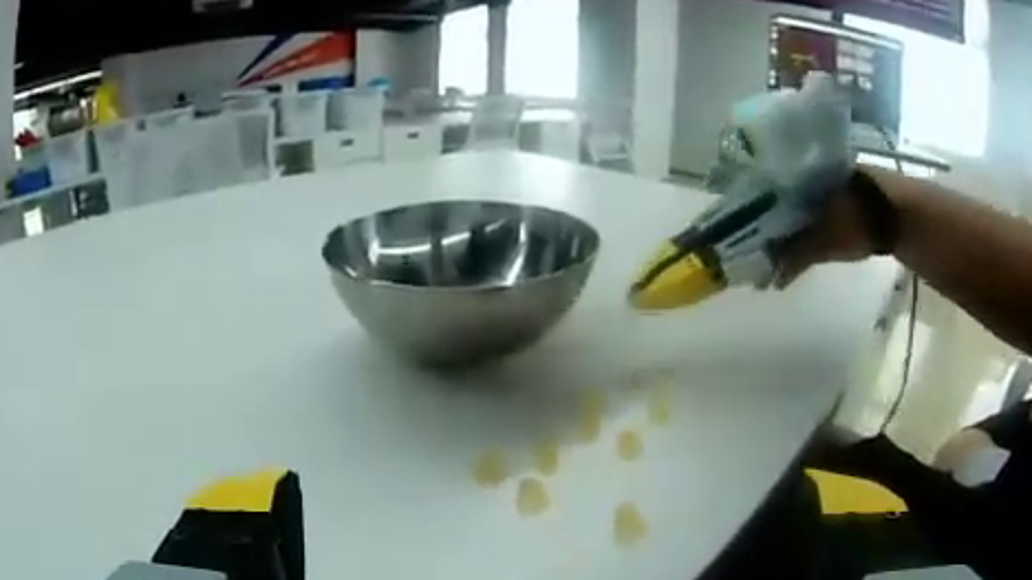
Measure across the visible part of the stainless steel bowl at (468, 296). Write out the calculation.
True size ≈ 14.9 cm
Edge pixels: (334, 283), (583, 283)
Apparent size = 583 − 334 = 249 px
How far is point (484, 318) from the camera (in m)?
0.255
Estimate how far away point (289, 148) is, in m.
2.152
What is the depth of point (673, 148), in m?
5.234
